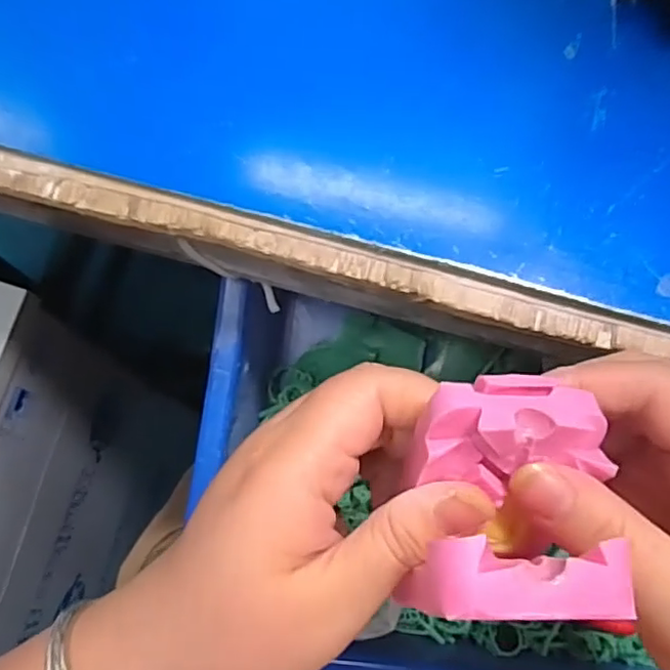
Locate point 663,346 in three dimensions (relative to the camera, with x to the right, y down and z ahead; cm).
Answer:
(10.6, 0.7, 20.7)

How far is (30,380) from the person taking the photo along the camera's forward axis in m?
0.411

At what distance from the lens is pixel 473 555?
0.133 metres

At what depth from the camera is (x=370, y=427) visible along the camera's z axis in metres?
0.167

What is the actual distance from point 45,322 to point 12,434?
0.079 m

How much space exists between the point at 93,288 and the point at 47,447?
1.844 ft

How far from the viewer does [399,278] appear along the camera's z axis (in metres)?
0.216

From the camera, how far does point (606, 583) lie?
0.133 meters

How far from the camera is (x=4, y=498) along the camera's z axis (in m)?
0.412

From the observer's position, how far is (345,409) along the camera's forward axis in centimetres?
16.6

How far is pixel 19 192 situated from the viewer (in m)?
0.229

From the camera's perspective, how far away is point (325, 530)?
162 millimetres

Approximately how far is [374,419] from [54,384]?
1.155 feet

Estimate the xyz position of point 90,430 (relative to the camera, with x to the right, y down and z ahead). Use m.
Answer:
(-0.211, 0.089, 0.516)

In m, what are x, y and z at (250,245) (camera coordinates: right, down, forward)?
(-0.030, -0.027, 0.220)
